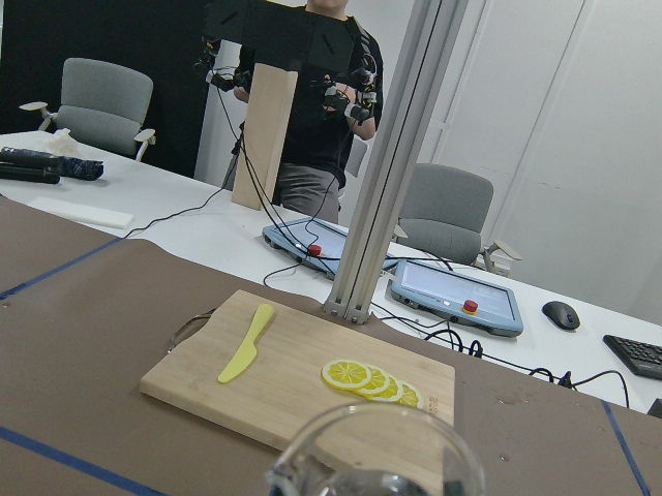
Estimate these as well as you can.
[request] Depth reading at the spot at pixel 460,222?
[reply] Somewhere near 2.17 meters.
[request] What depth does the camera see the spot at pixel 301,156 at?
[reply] Roughly 1.63 meters from the viewpoint.
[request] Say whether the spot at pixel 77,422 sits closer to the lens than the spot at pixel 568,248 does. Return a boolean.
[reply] True
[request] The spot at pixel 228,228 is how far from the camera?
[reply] That's 1.21 meters.
